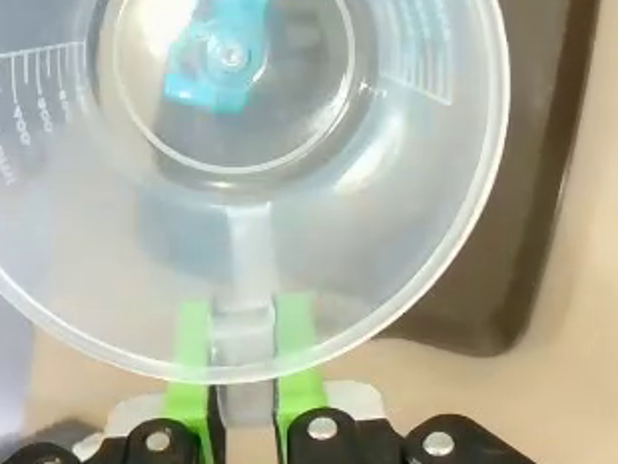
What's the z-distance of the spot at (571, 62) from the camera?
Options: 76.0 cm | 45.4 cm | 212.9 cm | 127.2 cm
45.4 cm
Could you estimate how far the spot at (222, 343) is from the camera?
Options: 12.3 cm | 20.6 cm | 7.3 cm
12.3 cm
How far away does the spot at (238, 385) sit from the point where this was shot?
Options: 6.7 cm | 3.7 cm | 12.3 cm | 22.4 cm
12.3 cm
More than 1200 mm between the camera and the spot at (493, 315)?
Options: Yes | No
No
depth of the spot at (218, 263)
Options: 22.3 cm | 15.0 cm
15.0 cm
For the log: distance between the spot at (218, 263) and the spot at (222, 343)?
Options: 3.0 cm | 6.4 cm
3.0 cm
